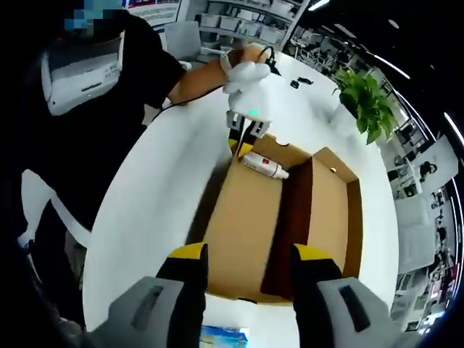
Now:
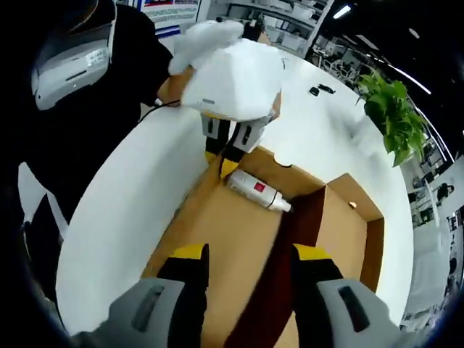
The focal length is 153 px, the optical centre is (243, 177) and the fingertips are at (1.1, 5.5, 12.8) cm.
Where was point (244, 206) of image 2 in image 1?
[255, 177]
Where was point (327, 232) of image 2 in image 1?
[317, 192]
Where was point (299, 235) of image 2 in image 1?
[297, 196]
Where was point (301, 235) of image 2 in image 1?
[298, 196]
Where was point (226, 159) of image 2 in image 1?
[245, 143]
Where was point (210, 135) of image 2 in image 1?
[233, 127]
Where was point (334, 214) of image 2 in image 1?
[321, 177]
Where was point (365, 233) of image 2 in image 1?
[346, 191]
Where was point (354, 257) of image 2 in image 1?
[340, 212]
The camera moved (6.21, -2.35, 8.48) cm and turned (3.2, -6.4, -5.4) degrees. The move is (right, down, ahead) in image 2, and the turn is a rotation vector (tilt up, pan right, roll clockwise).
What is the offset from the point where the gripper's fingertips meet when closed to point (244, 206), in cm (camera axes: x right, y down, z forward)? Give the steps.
Match in image 1: (255, 177)
Lens distortion: small
Corrected for the turn = (255, 177) rotated by (-3.2, 6.4, 5.4) degrees = (272, 188)
Parallax in x = 272 - 244 = 28 px
Pixels from centre = 272 - 243 = 29 px
Depth = (focal length · move right - pixels from centre · move ahead) / parallax = (153 · 6.21 - 29 · 8.48) / 28 = (950.13 - 245.92) / 28 = 704.21 / 28 = 25.2 cm
Right of the camera = (x - centre x) · depth / focal length = (244 - 243) · 25.2 / 153 = 0.2 cm
Down from the camera = (y - centre y) · depth / focal length = (206 - 177) · 25.2 / 153 = 4.8 cm
From the fingertips = (right, down, depth) - fingertips = (0.2, 4.8, 25.2) - (1.1, 5.5, 12.8) = (-0.9, -0.7, 12.4) cm
Between the fingers? no
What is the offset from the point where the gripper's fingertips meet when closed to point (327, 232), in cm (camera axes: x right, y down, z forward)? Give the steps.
Match in image 1: (317, 192)
Lens distortion: too large to triangulate
Depth ≈ 16.7 cm
Right of the camera ≈ 10.9 cm
Down from the camera ≈ 7.2 cm
From the fingertips = (right, down, depth) - fingertips = (10.9, 7.2, 16.7) - (1.1, 5.5, 12.8) = (9.8, 1.7, 3.9) cm
Between the fingers? no
